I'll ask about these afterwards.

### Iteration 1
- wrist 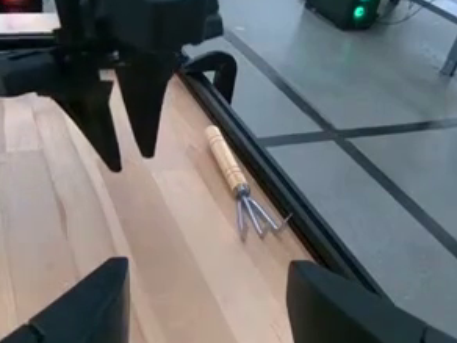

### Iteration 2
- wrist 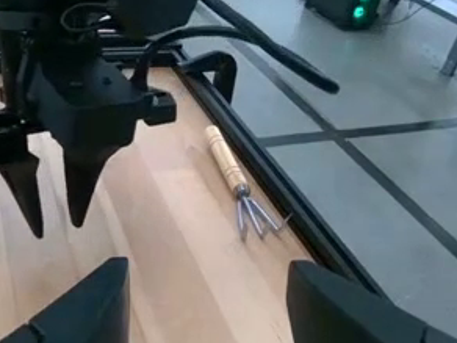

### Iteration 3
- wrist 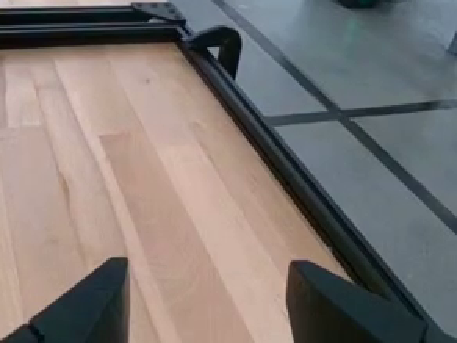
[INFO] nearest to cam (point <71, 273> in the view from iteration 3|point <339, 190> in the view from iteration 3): point <71, 273> in the view from iteration 3
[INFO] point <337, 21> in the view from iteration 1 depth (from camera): 366.1 centimetres
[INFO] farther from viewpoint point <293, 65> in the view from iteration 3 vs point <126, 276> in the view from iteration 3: point <293, 65> in the view from iteration 3
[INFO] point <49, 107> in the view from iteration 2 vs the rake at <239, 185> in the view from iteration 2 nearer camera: point <49, 107> in the view from iteration 2
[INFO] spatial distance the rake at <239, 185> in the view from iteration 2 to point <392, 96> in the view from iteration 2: 255.4 centimetres
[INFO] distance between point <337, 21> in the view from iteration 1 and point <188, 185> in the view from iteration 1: 343.7 centimetres
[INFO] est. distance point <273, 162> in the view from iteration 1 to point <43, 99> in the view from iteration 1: 26.7 centimetres
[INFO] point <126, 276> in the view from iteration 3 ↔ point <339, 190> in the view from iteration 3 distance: 187.7 centimetres
